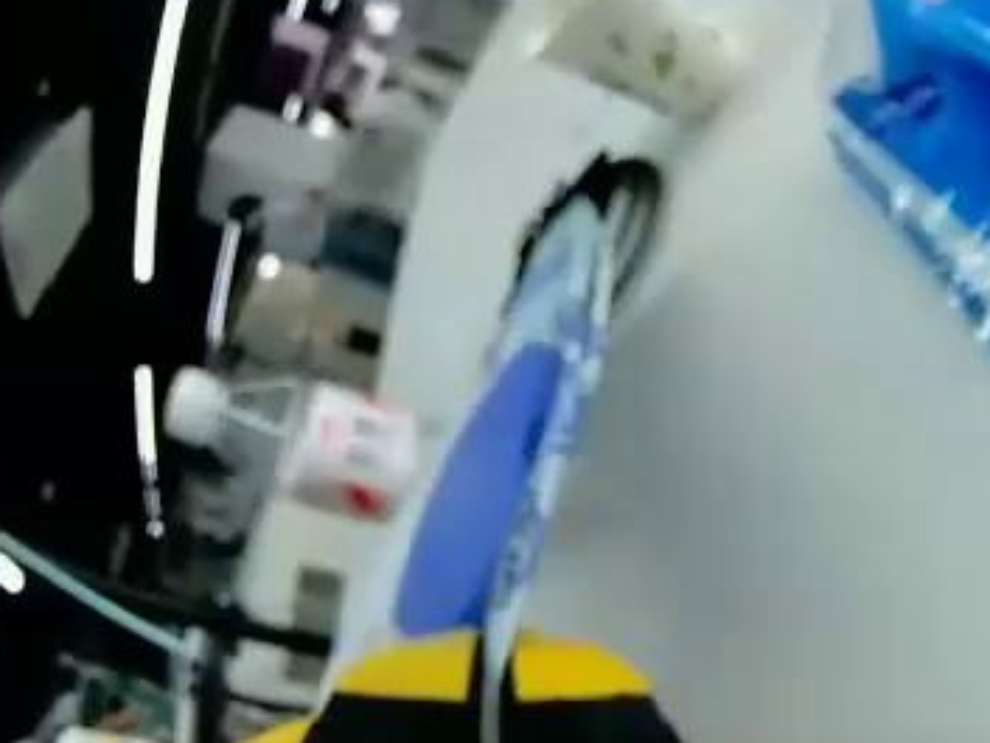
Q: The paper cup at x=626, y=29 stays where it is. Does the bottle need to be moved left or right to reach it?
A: right
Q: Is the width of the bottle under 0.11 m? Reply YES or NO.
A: YES
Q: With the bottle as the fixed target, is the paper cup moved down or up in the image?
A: down
